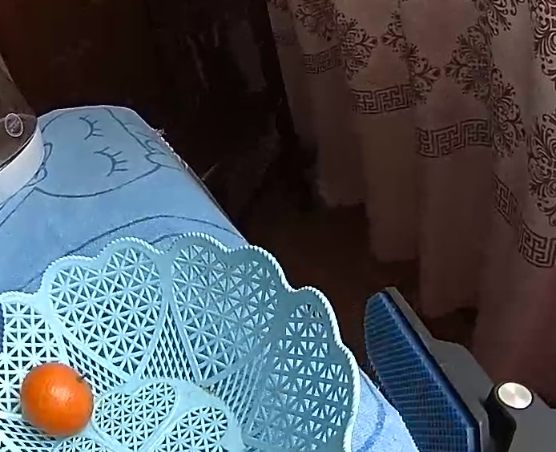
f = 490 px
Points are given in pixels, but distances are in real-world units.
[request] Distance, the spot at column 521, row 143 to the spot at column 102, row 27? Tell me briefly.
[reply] Best guess: 1755 mm.
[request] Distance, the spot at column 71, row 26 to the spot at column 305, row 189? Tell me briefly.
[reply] Best guess: 1215 mm.
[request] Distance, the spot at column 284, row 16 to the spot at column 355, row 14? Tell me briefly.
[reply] Best guess: 393 mm.
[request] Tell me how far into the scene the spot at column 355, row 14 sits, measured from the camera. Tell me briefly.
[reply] Looks like 778 mm.
